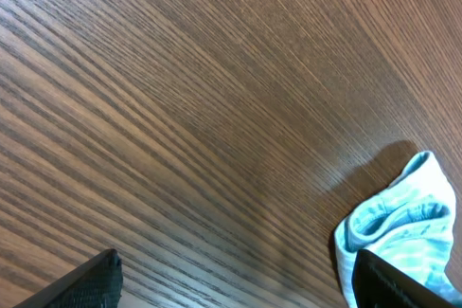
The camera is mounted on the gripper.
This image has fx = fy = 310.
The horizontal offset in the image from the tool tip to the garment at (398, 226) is 12.1cm right.
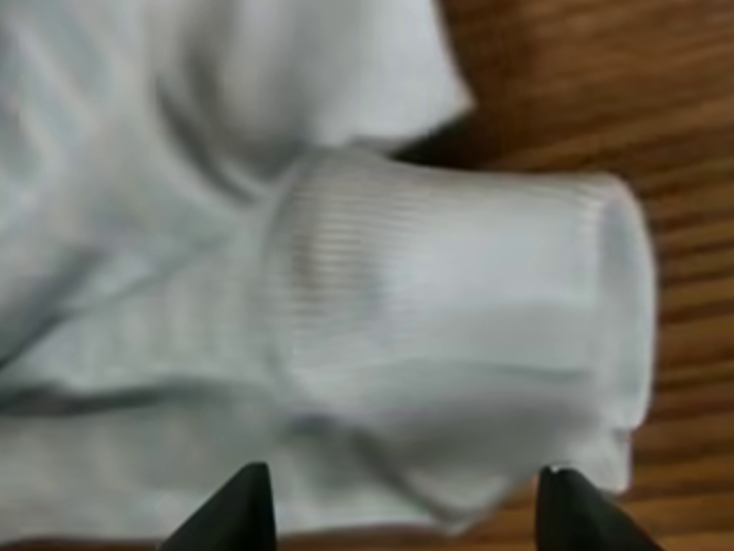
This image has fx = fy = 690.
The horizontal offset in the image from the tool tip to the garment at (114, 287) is 5.2cm left.
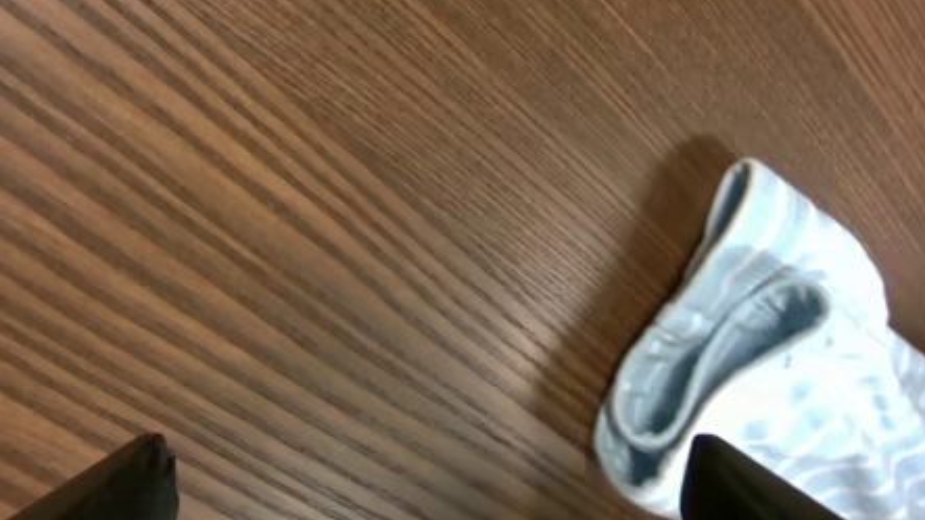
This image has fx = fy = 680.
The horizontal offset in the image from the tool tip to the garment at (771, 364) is 10.5cm right.
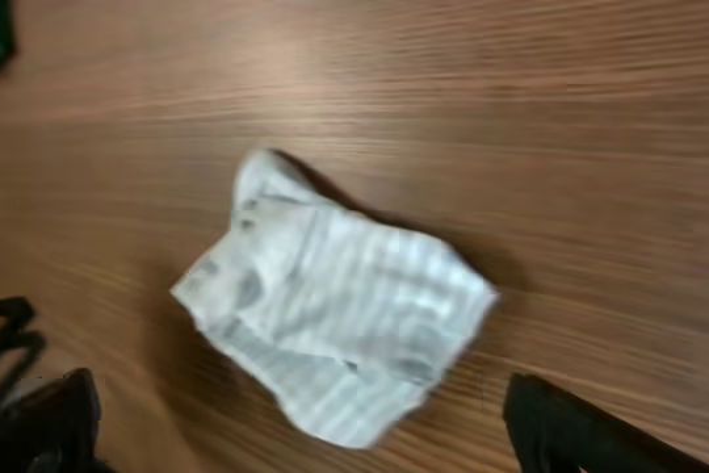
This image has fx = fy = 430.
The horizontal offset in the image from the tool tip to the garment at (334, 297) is 1.1cm right.
